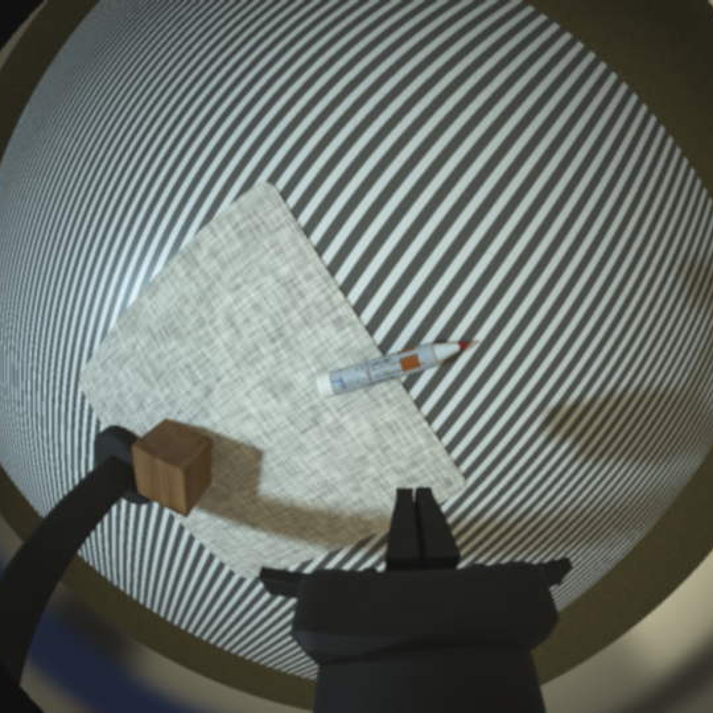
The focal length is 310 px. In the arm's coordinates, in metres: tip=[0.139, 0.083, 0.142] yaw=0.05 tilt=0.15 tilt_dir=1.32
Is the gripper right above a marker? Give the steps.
Marker: pixel (384, 369)
Where the gripper would land: (399, 412)
Error right in the picture: about -0.011 m
Error up in the picture: about 0.040 m
Picture right, in the arm's axes = (cos(yaw), sin(yaw)) = (cos(0.05), sin(0.05)) = (0.999, 0.050)
Picture up, in the arm's axes = (-sin(yaw), cos(yaw)) = (-0.050, 0.999)
Move = error right * picture right + error up * picture up = -0.011 * (0.999, 0.050) + 0.040 * (-0.050, 0.999) = (-0.013, 0.039) m
Goal = tip + move = (0.139, 0.083) + (-0.013, 0.039) = (0.126, 0.122) m
Distance to move = sqrt((-0.013)^2 + 0.039^2) = 0.041 m
Lined up (within 0.02 m)? 0.041 >= 0.02, so no
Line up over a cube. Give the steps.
Cube: pixel (173, 465)
Where the gripper would land: (399, 412)
Error right in the picture: about -0.171 m
Error up in the picture: about -0.025 m
Picture right, in the arm's axes = (cos(yaw), sin(yaw)) = (cos(0.05), sin(0.05)) = (0.999, 0.050)
Picture up, in the arm's axes = (-sin(yaw), cos(yaw)) = (-0.050, 0.999)
Move = error right * picture right + error up * picture up = -0.171 * (0.999, 0.050) + (-0.025) * (-0.050, 0.999) = (-0.170, -0.034) m
Goal = tip + move = (0.139, 0.083) + (-0.170, -0.034) = (-0.031, 0.049) m
Distance to move = sqrt((-0.170)^2 + (-0.034)^2) = 0.173 m
Lined up before moving (within 0.02 m)? 0.173 >= 0.02, so no
